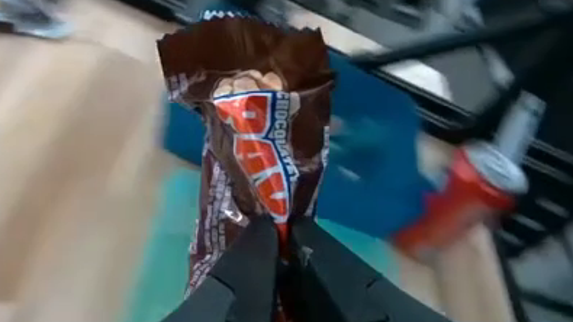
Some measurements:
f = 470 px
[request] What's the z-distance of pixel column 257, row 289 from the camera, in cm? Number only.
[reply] 7.0
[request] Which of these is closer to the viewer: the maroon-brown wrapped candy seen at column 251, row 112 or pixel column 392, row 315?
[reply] pixel column 392, row 315
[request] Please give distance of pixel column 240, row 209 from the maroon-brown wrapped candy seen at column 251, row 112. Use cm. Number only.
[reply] 2.4
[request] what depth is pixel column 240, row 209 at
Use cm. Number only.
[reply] 11.4
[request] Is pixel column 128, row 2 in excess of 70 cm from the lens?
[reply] Nope.
